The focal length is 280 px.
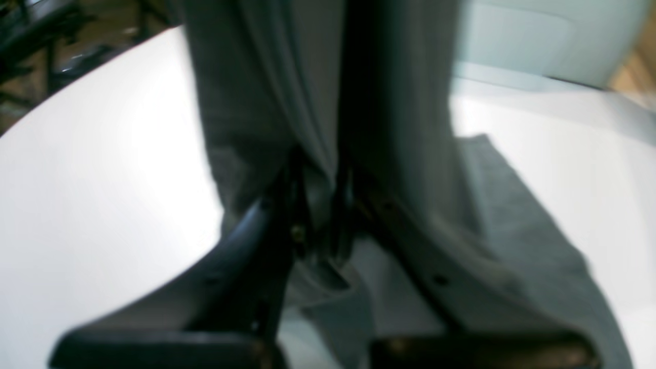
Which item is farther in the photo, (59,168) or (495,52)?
(495,52)

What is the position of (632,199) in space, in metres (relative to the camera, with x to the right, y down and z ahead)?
(0.374, 0.018, 0.339)

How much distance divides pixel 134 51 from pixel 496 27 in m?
0.686

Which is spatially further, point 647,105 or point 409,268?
point 647,105

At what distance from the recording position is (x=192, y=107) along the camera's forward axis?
0.441m

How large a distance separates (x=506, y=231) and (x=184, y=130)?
43.2 cm

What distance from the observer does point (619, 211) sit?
0.328 metres

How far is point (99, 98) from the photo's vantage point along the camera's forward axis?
0.457 metres

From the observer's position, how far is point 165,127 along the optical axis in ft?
1.352

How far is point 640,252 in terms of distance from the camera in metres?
0.295

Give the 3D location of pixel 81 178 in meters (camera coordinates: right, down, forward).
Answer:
(-0.314, -0.008, 0.353)

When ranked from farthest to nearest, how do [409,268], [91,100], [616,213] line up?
[91,100]
[616,213]
[409,268]

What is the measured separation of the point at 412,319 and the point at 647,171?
20.23 inches

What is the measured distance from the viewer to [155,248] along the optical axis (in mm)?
295

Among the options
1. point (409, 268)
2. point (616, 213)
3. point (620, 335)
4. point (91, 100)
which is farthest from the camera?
point (91, 100)

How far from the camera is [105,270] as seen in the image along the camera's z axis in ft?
0.913

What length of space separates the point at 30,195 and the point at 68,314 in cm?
18.6

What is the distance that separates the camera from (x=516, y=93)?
18.99 inches

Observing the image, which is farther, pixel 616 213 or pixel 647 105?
pixel 647 105

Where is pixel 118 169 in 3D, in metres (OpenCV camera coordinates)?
(-0.274, -0.020, 0.363)

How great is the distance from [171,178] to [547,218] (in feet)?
1.454

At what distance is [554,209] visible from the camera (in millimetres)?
326

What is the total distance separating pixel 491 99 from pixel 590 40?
0.180m
